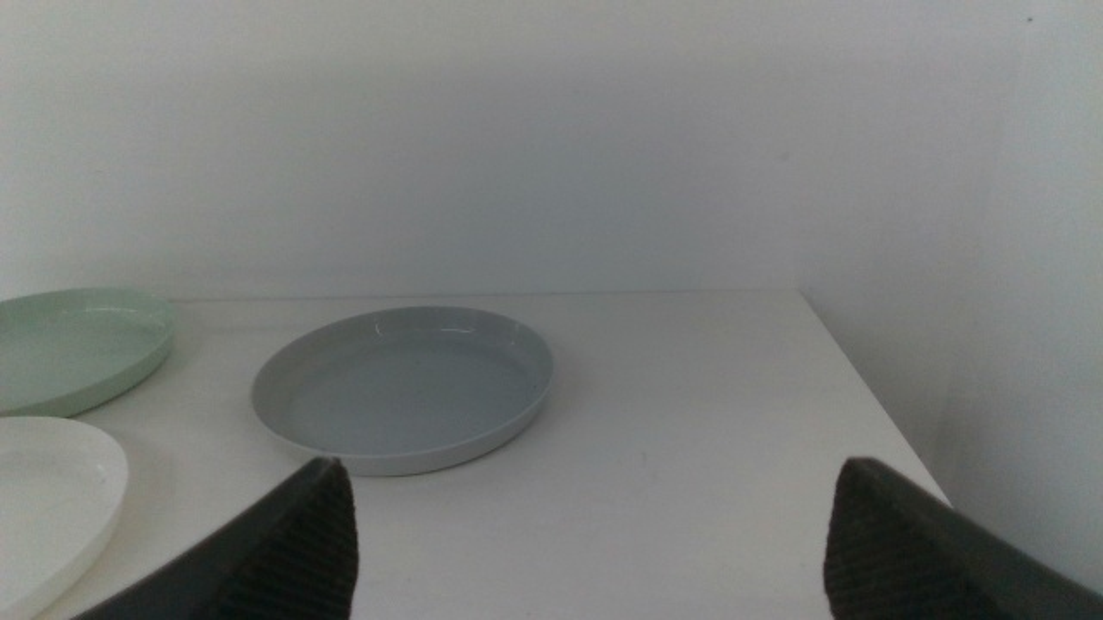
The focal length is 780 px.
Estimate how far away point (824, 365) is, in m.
0.542
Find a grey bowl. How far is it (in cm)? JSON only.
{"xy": [405, 383], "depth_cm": 51.9}
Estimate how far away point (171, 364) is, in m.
0.557
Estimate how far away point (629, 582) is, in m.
0.353
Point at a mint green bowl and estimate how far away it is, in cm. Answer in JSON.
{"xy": [78, 345], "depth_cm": 58.6}
